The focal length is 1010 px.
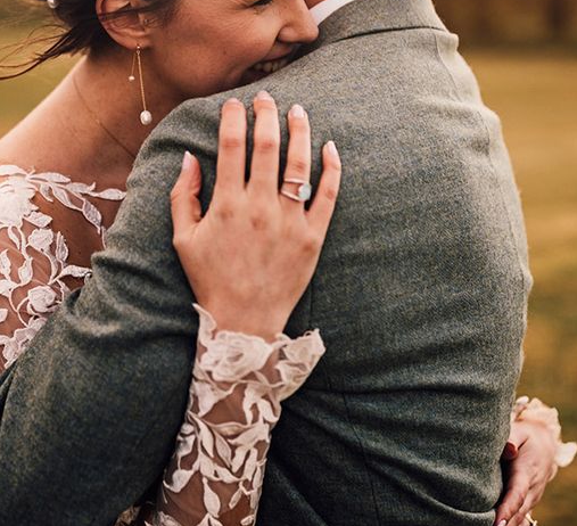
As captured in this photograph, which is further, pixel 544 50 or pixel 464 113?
pixel 544 50

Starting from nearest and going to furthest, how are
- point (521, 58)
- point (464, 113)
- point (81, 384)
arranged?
point (81, 384) < point (464, 113) < point (521, 58)

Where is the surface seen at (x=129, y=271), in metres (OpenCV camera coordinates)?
(-0.24, 0.01, 1.53)

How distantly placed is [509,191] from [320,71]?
44 cm

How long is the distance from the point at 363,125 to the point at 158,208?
0.35m

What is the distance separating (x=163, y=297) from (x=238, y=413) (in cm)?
21

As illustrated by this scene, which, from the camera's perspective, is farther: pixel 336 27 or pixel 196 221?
pixel 336 27

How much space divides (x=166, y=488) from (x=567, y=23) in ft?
139

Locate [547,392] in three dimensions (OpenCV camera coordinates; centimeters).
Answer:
(179, 89, 702)

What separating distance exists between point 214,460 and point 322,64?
2.22 ft

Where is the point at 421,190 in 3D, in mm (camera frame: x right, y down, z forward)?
(209, -113, 1602)

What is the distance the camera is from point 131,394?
4.91ft

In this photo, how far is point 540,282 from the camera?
31.2 ft

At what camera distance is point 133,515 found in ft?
5.73

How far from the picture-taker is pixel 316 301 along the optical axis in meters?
1.60

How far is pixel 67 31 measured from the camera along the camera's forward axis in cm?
218

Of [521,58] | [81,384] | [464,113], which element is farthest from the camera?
[521,58]

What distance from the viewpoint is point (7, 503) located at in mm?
1544

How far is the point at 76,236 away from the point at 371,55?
2.45ft

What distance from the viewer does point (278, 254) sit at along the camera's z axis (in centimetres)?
156

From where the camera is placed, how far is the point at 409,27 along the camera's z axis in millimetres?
1811

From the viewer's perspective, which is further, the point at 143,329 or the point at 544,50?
the point at 544,50

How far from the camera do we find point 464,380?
1700 millimetres
